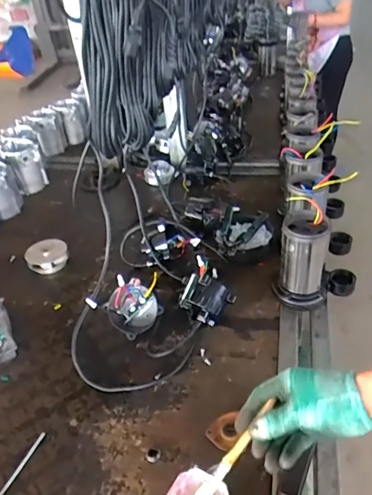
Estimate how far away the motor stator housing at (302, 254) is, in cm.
88.2
